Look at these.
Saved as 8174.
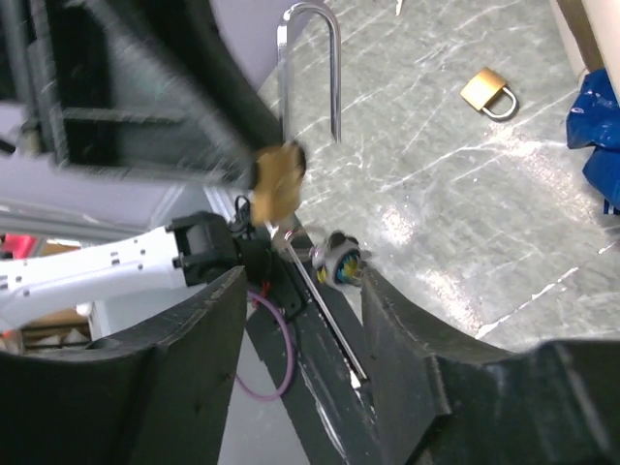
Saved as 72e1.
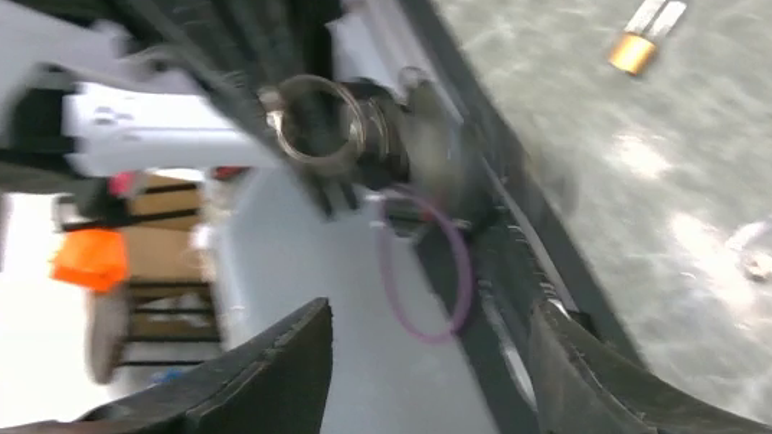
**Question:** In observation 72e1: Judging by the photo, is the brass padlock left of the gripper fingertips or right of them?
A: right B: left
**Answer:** A: right

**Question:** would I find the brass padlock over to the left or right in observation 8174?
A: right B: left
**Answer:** A: right

